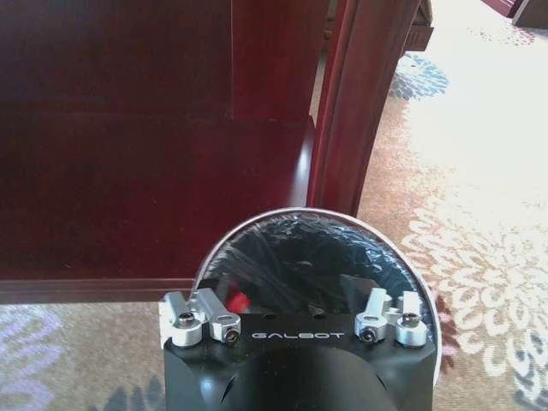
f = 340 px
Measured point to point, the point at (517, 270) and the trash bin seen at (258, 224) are 59.3 cm apart.
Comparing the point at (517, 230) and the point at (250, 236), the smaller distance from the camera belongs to the point at (250, 236).
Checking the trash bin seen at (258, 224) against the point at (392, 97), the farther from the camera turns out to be the point at (392, 97).
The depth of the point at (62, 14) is 60.5 cm.
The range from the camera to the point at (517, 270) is 66.4 cm.
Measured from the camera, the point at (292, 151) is 72.2 cm away.
